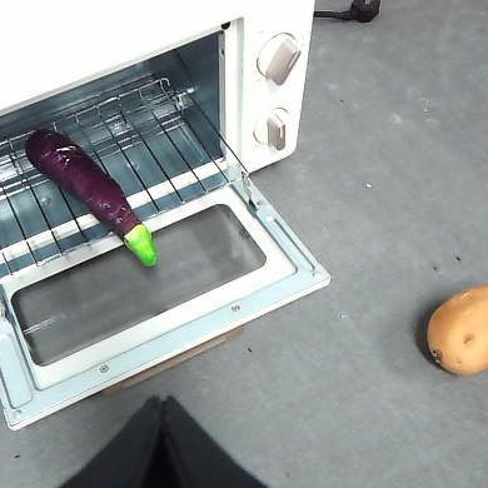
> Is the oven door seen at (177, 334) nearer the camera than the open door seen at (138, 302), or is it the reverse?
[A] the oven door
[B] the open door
[A] the oven door
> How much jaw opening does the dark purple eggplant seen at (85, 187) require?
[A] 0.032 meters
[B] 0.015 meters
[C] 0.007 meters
[A] 0.032 meters
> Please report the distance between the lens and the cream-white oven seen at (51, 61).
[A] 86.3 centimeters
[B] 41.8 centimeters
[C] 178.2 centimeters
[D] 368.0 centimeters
[B] 41.8 centimeters
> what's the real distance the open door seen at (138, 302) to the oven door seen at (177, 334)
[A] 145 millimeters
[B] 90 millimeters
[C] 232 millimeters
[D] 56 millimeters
[B] 90 millimeters
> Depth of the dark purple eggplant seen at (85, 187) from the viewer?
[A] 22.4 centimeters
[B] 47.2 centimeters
[B] 47.2 centimeters
